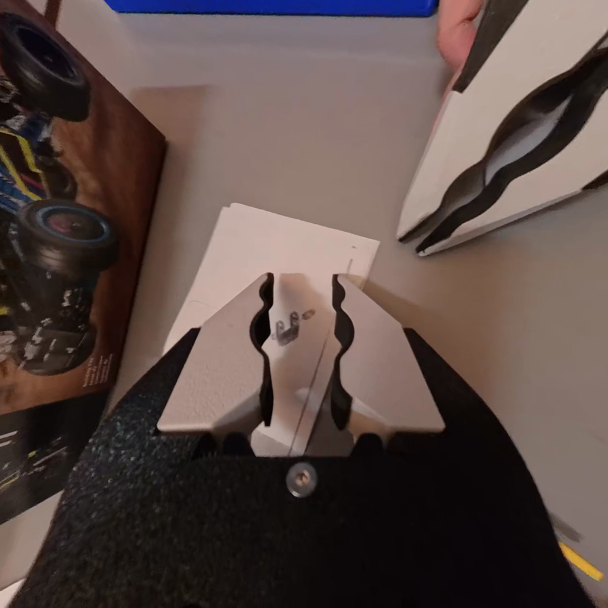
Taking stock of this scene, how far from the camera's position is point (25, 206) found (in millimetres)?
121

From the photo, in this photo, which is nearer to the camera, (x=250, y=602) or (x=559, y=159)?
(x=250, y=602)

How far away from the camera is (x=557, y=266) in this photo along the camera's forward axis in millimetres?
134

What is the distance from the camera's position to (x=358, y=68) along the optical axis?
169mm

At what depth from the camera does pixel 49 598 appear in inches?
1.52

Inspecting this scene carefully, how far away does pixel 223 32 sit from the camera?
196 millimetres

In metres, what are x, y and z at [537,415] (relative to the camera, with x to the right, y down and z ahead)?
(0.119, 0.057, 0.130)

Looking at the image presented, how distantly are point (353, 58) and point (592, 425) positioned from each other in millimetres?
252

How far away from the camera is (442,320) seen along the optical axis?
0.144m

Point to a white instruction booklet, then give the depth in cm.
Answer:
(279,237), 16.9 cm

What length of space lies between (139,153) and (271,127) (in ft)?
0.300

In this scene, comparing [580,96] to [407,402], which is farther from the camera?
[580,96]

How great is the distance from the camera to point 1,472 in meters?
0.132

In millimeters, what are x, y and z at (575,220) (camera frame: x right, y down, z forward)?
(143, -44, 134)

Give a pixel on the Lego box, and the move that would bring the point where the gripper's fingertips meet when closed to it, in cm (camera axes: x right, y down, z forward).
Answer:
(82, 197), offset (-12.5, -4.6, -0.9)

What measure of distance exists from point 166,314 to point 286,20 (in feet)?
0.753

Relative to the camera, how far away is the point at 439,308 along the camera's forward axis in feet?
0.475

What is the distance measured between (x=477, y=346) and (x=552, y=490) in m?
0.075
